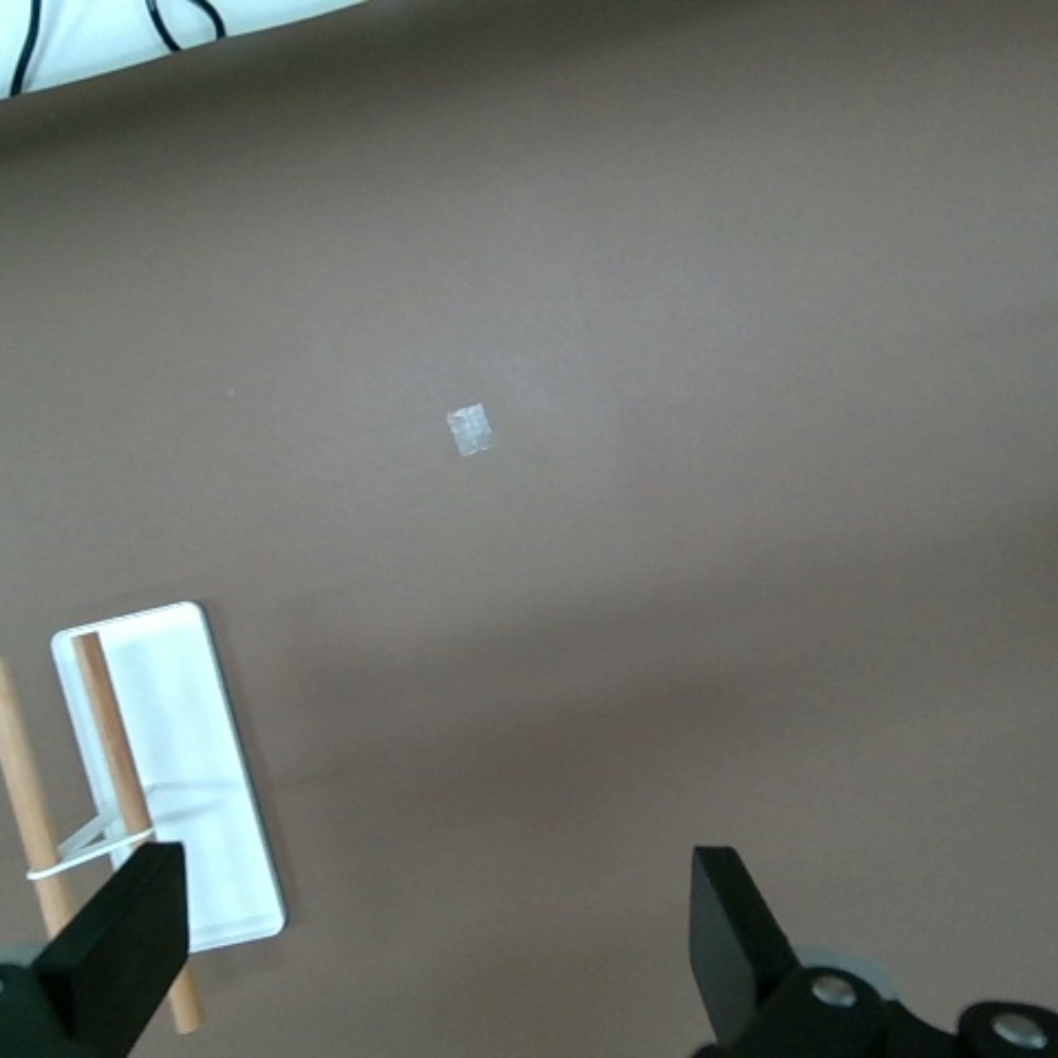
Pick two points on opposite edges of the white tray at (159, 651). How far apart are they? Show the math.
Physical size ≈ 23.8 cm
Edges: (124, 618), (214, 946)
Size in the image = sqrt((214 - 124)^2 + (946 - 618)^2) = 340 px
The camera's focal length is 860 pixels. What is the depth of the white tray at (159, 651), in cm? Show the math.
Depth = focal length * physical size / size in the image = 860 * 23.8 / 340 = 60.2 cm
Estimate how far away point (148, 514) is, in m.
0.576
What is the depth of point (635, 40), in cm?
54.3
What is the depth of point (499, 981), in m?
0.595
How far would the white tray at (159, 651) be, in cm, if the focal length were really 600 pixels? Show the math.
Depth = focal length * physical size / size in the image = 600 * 23.8 / 340 = 42.0 cm
